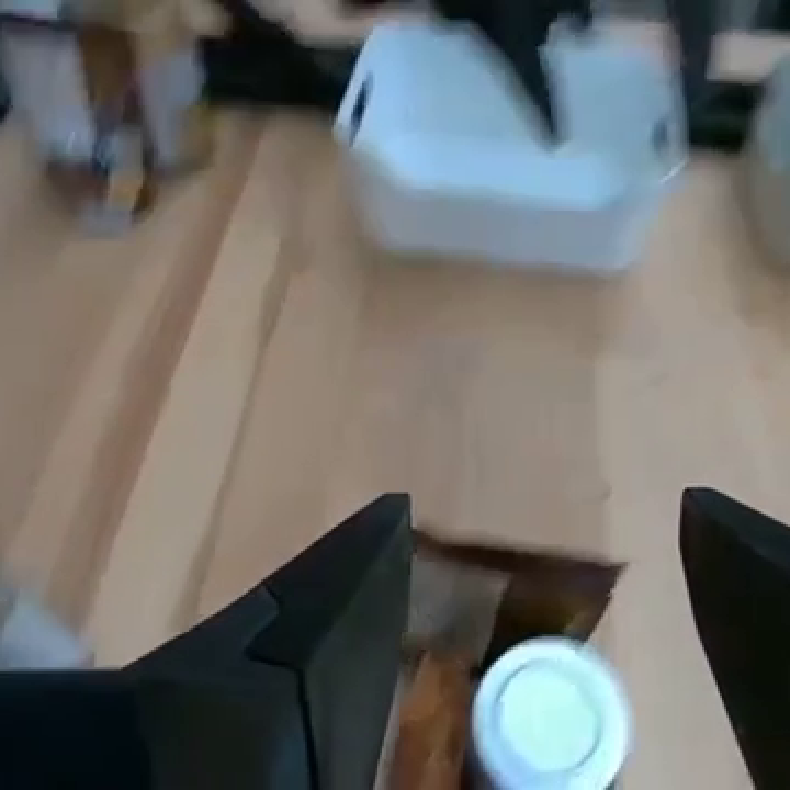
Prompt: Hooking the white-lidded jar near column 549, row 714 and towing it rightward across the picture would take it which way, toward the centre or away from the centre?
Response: Away from the centre

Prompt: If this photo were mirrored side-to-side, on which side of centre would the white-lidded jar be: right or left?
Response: Left

